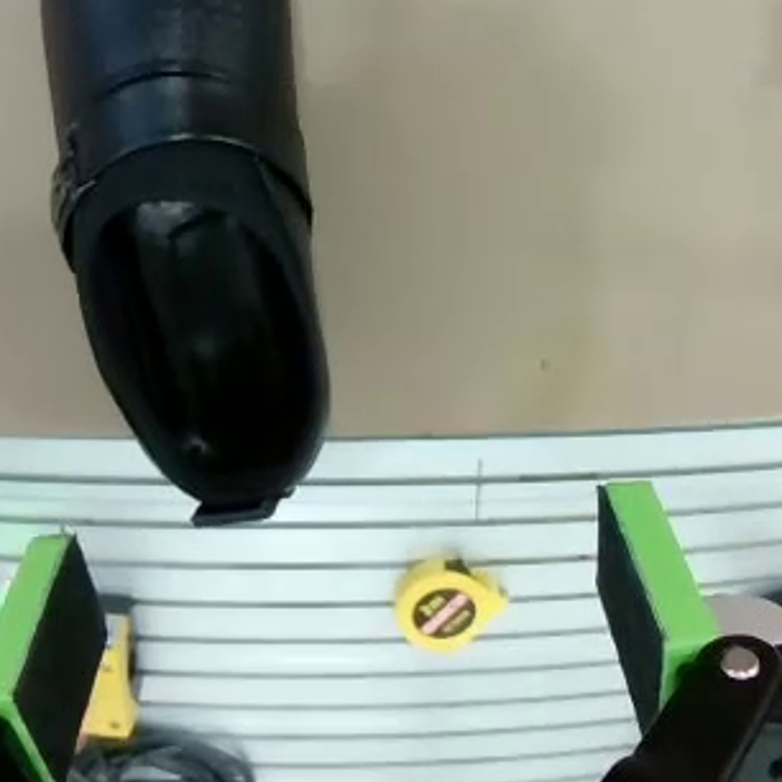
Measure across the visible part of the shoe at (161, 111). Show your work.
Real size ≈ 7.2 cm
Edges: (56, 122), (295, 98)
Apparent size = √((295 − 56)² + (122 − 98)²) = 240 px
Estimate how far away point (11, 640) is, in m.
0.116
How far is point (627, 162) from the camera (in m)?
0.343
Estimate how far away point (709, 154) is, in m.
0.342
